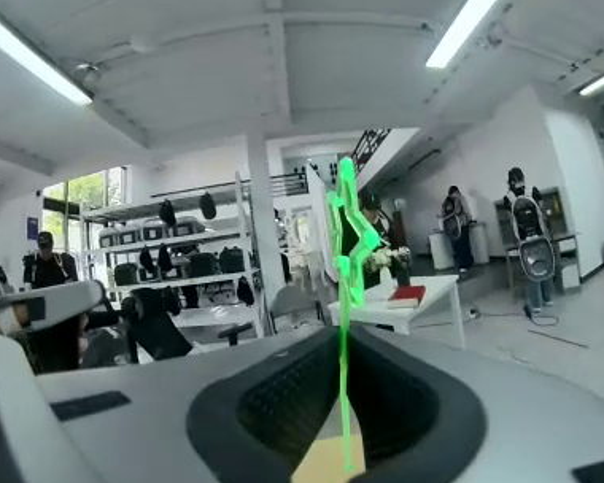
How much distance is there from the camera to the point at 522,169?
2.48m

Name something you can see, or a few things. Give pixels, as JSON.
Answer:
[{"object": "thin stick", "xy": [344, 329]}, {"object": "star", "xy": [353, 226]}]

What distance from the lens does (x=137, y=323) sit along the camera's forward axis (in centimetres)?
115.7

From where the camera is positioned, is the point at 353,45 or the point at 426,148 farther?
the point at 426,148

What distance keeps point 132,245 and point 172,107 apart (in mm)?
1589

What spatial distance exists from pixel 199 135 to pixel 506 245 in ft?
14.02

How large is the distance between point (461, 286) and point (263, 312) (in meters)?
2.60

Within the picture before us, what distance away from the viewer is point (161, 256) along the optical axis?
89.74 inches

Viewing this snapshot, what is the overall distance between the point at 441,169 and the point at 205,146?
4.45 m

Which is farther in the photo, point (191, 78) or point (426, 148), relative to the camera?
point (426, 148)

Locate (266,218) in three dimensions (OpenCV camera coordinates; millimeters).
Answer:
(-422, -265, 2827)

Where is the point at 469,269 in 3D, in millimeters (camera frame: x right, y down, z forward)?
(2763, 545, 3418)

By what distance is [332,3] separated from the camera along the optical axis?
1272mm

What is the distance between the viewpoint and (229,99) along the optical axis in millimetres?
2461

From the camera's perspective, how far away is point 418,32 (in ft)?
4.94

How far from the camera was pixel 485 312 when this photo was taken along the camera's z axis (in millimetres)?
2315

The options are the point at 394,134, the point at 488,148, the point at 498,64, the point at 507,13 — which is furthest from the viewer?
the point at 394,134

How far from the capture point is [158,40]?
1244 millimetres
